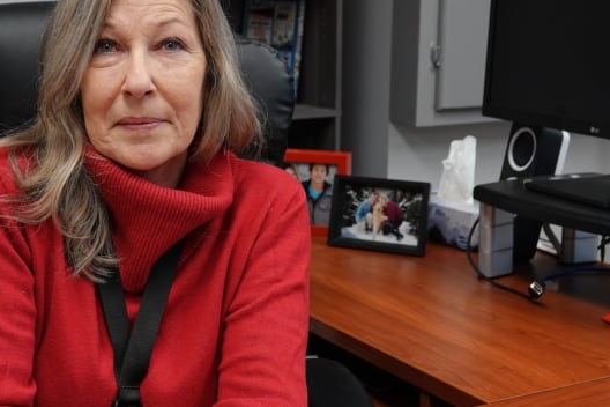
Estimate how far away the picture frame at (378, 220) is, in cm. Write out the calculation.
Opposite edges: (330, 211), (428, 219)
Real size ≈ 19.8 cm
Size in the image = √((428 - 330)² + (219 - 211)²) = 98 px
Focal length ≈ 1010 px
Depth = focal length × real size / size in the image = 1010 × 19.8 / 98 = 204.1 cm
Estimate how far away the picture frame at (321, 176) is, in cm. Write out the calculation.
Opposite edges: (318, 149), (319, 236)
Real size ≈ 18.9 cm
Size in the image = √((319 - 318)² + (236 - 149)²) = 87 px
Depth = focal length × real size / size in the image = 1010 × 18.9 / 87 = 219.4 cm
